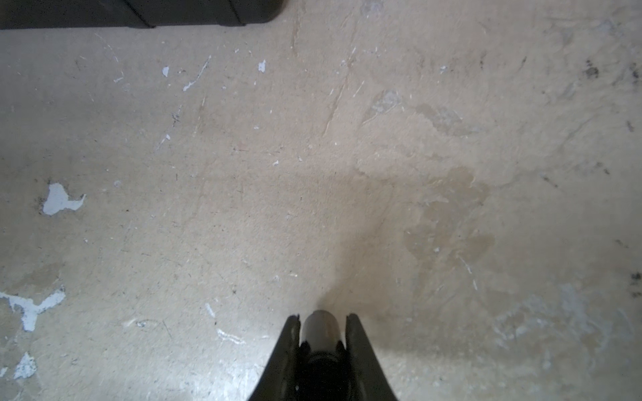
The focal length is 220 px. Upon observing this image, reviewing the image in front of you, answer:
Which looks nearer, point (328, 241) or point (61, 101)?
point (328, 241)

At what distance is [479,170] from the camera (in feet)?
0.439

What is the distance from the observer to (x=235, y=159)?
0.485ft

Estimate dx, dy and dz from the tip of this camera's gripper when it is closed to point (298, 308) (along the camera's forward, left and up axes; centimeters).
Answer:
(3.5, 1.3, -0.8)

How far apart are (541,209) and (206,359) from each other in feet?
0.685

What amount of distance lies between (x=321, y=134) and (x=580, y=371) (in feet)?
0.596

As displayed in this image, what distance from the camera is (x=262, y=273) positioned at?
0.135m

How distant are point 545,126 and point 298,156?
151mm

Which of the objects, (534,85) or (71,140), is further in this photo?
(71,140)

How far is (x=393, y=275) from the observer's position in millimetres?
129

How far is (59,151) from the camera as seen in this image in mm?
160

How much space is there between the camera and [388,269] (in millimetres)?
130

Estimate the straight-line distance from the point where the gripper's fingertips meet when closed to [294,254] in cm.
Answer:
4.8

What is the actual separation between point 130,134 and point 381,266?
18.8cm

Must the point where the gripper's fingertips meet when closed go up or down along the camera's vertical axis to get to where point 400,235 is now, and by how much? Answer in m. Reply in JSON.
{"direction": "up", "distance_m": 0.031}

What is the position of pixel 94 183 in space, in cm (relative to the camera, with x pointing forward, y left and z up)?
(15.4, 15.5, 1.0)

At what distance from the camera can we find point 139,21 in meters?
0.162

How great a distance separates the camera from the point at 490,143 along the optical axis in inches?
5.34

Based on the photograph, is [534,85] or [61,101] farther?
[61,101]

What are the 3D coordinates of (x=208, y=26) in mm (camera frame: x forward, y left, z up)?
(165, 82, 119)

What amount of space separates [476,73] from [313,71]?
4.14 inches

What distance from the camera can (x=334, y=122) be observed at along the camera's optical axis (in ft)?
0.479

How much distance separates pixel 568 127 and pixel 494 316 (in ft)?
0.373

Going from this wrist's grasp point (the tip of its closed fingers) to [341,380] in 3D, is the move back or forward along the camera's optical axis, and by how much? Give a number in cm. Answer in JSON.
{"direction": "back", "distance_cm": 2.5}

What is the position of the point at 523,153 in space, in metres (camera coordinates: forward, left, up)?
(0.133, -0.121, 0.026)
